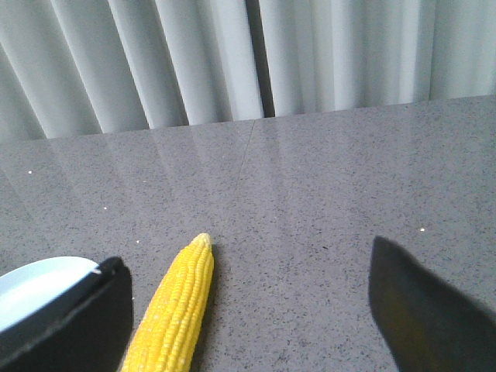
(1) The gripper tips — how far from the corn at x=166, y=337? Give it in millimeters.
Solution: My estimate: 220 mm.
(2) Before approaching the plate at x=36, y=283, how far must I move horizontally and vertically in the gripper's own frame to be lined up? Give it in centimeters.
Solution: It's 24.3 cm left and 19.7 cm down in the gripper's frame.
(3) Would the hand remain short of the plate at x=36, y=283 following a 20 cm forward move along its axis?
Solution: Yes
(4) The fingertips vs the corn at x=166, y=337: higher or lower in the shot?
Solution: In the shot, the fingertips appear higher than the corn at x=166, y=337.
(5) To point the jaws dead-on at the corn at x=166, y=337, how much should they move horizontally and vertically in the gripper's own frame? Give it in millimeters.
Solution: To line the gripper up with the corn at x=166, y=337 in its own frame, it should move 67 mm left and 154 mm down.
